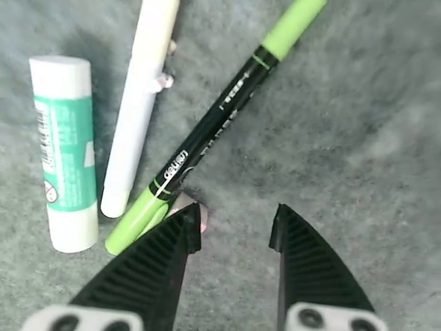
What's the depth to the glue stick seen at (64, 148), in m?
~0.125m.
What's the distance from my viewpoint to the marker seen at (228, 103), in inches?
~5.0in.
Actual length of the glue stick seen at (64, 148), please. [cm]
~8.6cm.
